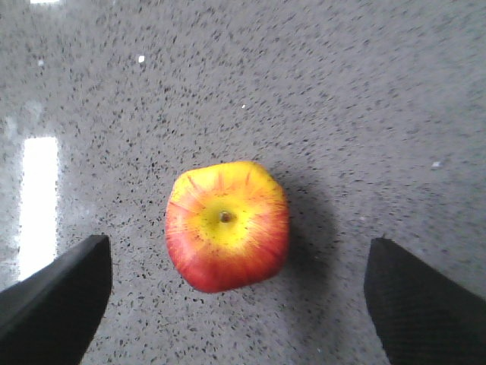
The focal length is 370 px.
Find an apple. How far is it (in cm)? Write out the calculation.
Location: (226, 214)
Endpoints: (165, 239), (288, 213)
Apparent span = sqrt((288 - 165)**2 + (239 - 213)**2) = 126 px
Actual span ~ 6.0 cm
Depth = focal length * actual span / apparent span = 370 * 6.0 / 126 = 17.6 cm
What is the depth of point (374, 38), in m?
0.27
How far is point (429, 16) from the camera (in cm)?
27.2
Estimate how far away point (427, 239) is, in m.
0.24
